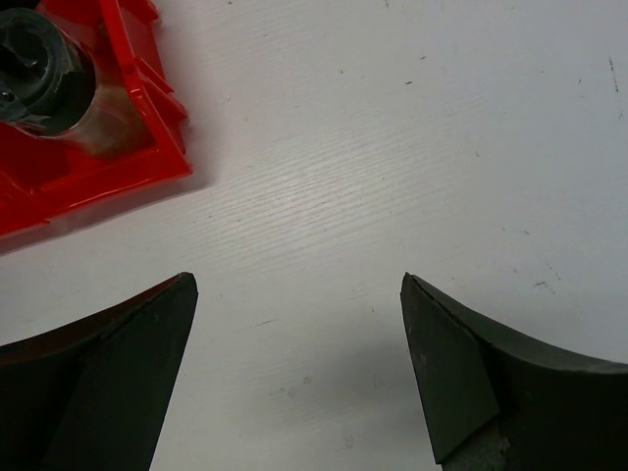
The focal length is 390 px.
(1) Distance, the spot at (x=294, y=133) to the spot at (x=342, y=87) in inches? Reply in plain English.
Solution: Roughly 2.0 inches in a straight line.
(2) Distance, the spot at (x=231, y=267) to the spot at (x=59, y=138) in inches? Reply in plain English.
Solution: Roughly 5.5 inches in a straight line.
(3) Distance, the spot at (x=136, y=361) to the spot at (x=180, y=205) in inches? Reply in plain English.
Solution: Roughly 8.7 inches in a straight line.
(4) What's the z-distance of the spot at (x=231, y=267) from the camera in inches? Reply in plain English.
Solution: Approximately 11.7 inches.
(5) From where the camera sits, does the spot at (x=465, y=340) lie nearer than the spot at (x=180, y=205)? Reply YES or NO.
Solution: YES
